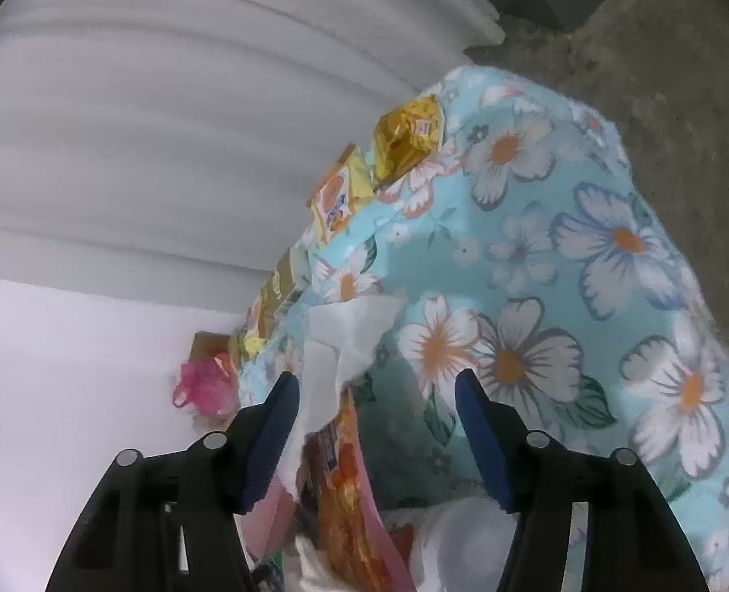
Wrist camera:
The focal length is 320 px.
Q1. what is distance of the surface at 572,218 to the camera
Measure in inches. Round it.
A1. approx. 4 in

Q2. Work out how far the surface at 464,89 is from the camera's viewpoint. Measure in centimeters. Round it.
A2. approx. 16 cm

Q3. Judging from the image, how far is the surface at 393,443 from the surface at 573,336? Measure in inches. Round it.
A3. approx. 4 in

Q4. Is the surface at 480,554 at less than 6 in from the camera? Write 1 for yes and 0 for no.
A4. 1

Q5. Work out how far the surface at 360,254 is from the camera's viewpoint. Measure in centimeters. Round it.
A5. approx. 21 cm

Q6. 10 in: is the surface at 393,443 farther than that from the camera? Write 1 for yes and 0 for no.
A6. 0

